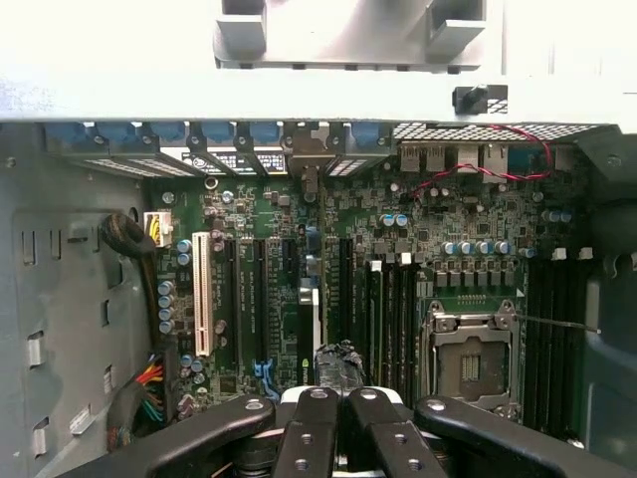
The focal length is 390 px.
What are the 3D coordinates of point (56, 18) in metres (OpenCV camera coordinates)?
(-0.184, -0.159, 0.273)

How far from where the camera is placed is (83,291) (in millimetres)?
199

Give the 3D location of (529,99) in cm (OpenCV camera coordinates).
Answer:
(7.4, -5.1, 13.6)

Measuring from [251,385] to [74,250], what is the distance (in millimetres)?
158

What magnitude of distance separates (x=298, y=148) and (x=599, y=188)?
9.43 inches

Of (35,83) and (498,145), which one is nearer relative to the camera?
(35,83)

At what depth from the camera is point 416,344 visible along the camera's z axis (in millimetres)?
291

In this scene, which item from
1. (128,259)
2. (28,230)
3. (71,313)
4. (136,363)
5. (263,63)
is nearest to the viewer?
(28,230)

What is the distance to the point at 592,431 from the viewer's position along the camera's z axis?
11.64 inches

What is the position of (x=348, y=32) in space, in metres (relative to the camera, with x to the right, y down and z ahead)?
(0.023, -0.157, 0.290)

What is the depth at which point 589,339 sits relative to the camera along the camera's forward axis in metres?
0.298

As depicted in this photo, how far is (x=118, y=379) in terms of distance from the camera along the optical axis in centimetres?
23.7

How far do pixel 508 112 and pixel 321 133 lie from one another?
0.074 meters

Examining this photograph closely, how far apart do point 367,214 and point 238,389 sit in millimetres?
161

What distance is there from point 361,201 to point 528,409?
0.207 meters

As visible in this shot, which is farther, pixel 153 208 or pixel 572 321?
pixel 572 321

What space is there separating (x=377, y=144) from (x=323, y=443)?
0.128 metres

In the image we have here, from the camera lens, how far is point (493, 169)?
0.258m

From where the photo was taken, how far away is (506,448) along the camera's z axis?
8.4 centimetres

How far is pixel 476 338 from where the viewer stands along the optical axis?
11.57 inches

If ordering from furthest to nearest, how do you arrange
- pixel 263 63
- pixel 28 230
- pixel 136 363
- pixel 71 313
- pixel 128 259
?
1. pixel 263 63
2. pixel 136 363
3. pixel 128 259
4. pixel 71 313
5. pixel 28 230

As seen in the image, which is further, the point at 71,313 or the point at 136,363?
the point at 136,363

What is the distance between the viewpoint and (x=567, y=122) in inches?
5.45
